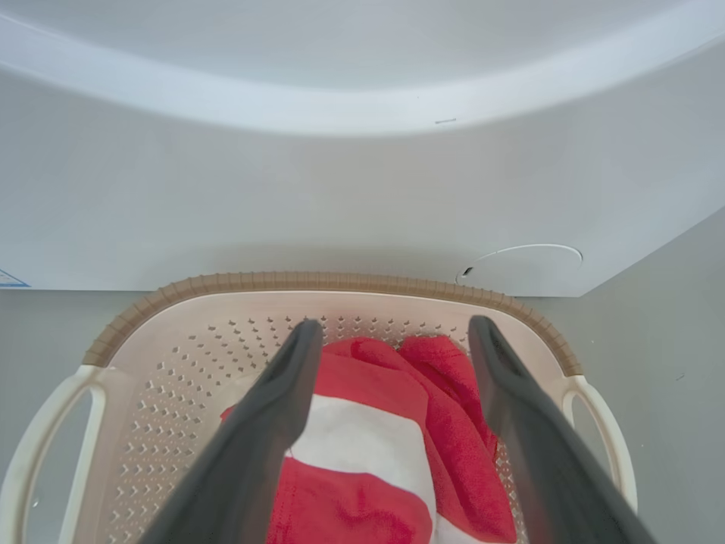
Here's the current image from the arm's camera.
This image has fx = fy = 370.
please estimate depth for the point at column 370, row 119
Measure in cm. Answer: 16.8 centimetres
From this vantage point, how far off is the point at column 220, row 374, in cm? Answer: 27.7 centimetres
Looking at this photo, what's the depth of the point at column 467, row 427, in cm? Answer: 23.7 centimetres
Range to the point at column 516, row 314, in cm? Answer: 23.2 centimetres
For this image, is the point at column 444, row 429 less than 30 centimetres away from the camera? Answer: Yes
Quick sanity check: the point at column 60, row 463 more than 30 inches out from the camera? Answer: No
